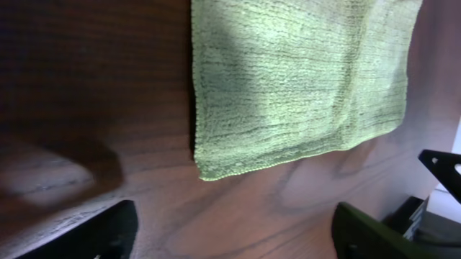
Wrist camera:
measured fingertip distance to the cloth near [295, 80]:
10.7 cm
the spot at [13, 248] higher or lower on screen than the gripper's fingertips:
lower
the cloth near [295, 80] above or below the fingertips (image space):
above
